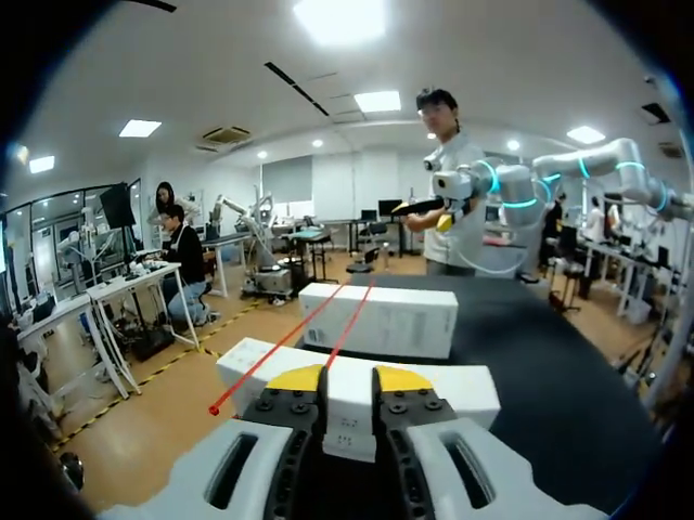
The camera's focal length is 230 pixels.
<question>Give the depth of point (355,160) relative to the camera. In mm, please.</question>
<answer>4888 millimetres</answer>
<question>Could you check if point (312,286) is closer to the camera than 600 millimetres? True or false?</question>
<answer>true</answer>
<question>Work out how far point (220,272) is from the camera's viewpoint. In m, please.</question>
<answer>2.655 metres</answer>
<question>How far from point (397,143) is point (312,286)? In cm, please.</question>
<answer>494.6 centimetres</answer>
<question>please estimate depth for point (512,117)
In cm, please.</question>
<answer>244.4 centimetres</answer>
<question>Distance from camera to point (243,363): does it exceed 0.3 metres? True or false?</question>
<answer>false</answer>
